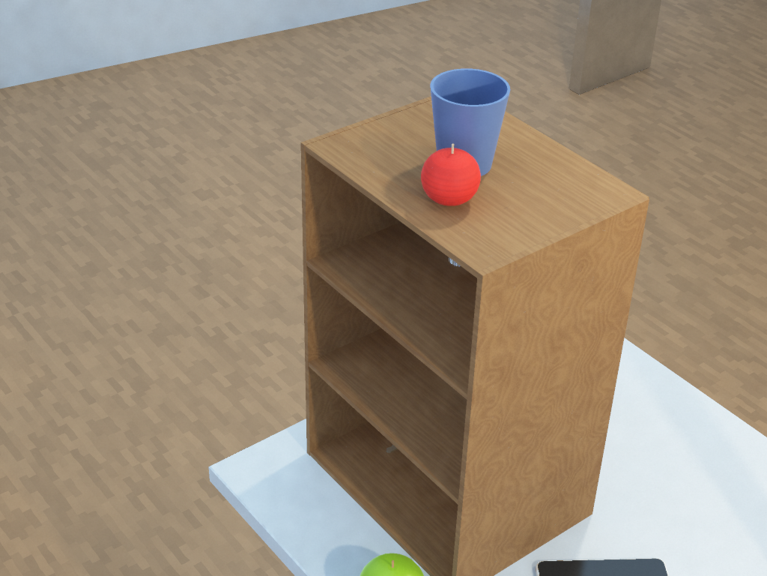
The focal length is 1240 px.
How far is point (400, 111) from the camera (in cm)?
142.5
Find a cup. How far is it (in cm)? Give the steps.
Pixel: (470, 120)
Endpoints: (433, 110), (500, 127)
Span in the image = √((500 − 433)² + (127 − 110)²) = 69 px
Actual span ≈ 7.2 cm
Distance = focal length × actual span ÷ span in the image = 1240 × 7.2 ÷ 69 = 129.4 cm
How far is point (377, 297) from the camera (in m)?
1.399
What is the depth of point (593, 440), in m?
1.475
